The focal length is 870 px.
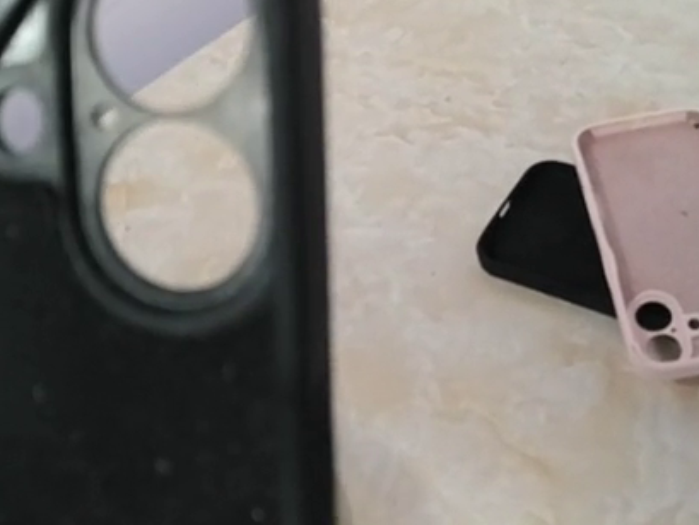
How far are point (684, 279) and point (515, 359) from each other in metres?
0.085

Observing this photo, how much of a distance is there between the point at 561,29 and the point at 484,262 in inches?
7.58

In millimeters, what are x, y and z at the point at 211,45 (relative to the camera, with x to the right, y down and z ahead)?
(-102, -161, 631)

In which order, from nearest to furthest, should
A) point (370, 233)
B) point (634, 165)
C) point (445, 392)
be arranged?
point (445, 392), point (634, 165), point (370, 233)

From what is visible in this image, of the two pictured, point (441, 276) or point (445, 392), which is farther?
point (441, 276)

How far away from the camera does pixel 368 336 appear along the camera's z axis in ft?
1.407

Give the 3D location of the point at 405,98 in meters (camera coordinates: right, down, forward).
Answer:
(0.035, -0.101, 0.534)

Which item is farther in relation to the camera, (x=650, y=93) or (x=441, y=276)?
(x=650, y=93)

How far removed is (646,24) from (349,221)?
0.743 feet

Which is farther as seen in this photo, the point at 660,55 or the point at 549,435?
the point at 660,55

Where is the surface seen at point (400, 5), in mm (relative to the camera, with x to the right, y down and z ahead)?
(36, -179, 598)

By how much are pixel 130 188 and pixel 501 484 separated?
0.313m

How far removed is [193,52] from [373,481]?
0.418m

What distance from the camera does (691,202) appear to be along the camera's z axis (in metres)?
0.404

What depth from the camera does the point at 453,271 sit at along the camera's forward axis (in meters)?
0.440

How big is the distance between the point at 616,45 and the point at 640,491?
287 millimetres

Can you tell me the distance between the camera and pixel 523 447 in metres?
0.370

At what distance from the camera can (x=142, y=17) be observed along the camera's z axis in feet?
2.080

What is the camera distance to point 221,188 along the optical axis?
0.527 metres

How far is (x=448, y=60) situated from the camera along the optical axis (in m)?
0.546

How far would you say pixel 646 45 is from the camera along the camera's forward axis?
0.507m

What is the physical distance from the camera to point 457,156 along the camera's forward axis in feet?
1.609

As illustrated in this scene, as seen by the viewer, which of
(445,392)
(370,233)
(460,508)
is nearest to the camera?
(460,508)
